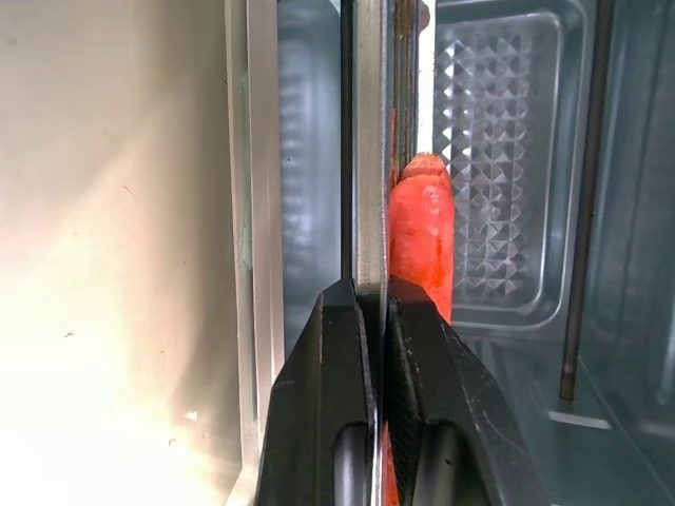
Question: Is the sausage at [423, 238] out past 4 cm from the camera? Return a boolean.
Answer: true

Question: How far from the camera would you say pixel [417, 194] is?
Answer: The camera is 10.1 cm from pixel [417, 194].

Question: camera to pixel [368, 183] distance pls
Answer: Roughly 7.7 cm.

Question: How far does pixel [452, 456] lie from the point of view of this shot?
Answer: It's about 5.8 cm away.

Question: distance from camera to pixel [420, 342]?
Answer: I'd say 6.7 cm.

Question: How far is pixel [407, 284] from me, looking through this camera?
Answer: About 8.2 cm from the camera.

